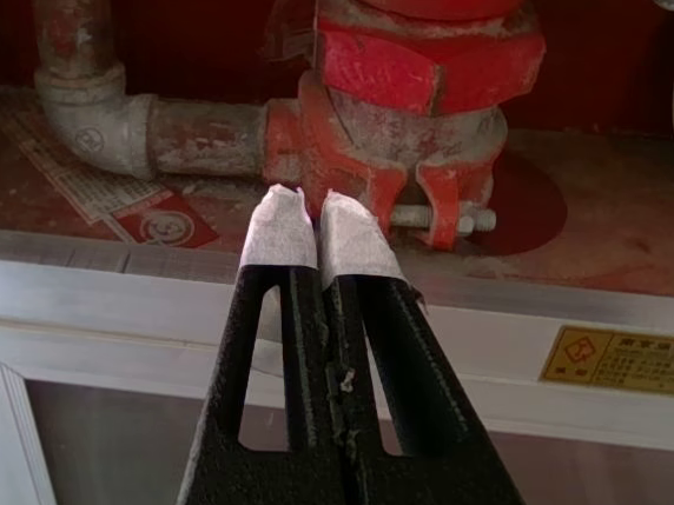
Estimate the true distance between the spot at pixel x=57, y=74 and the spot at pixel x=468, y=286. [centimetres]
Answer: about 19.8 centimetres
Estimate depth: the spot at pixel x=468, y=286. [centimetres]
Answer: about 31.8 centimetres
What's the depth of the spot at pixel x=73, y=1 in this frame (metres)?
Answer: about 0.306 metres
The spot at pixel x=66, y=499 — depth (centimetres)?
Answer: about 42.4 centimetres
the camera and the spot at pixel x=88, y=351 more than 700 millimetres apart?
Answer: no
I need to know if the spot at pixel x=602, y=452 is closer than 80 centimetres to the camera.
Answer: yes
